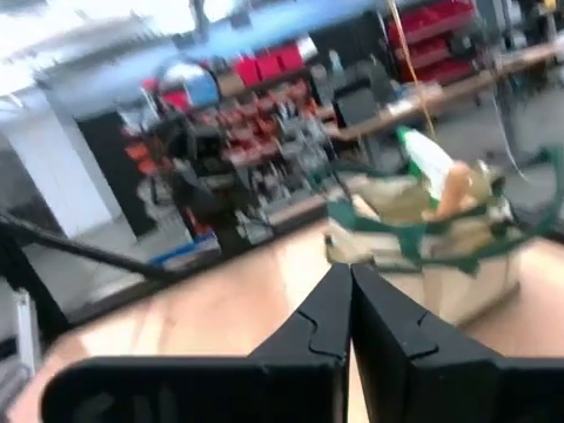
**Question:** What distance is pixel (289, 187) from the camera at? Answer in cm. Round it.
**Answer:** 245

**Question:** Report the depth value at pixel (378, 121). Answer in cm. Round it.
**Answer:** 228

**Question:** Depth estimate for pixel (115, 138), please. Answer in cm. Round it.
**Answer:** 441

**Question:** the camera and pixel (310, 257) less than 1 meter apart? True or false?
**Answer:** True.

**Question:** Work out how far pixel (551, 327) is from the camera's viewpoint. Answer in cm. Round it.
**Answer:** 31

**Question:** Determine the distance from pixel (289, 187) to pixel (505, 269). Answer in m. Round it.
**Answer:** 2.13

